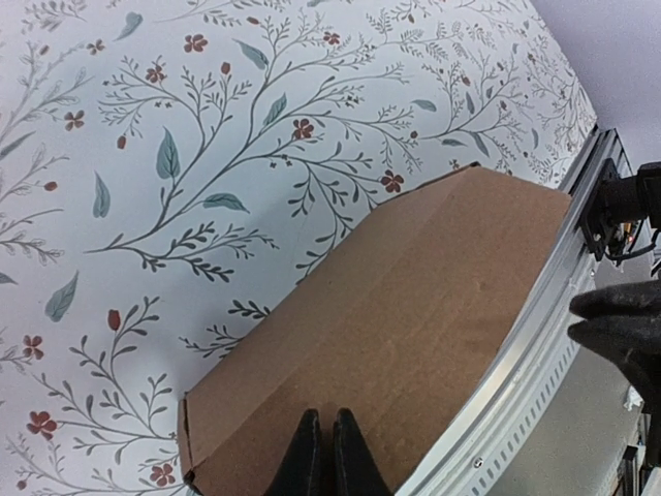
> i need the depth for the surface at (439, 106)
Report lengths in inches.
Estimated at 11.0in.
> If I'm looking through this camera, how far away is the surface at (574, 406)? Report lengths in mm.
Maybe 326mm.
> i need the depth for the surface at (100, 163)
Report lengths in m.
Maybe 0.170m.
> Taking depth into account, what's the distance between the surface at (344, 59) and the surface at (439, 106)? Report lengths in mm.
~93mm
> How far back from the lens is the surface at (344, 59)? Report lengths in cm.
About 24.5cm.
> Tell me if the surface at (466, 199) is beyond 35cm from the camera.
Nope
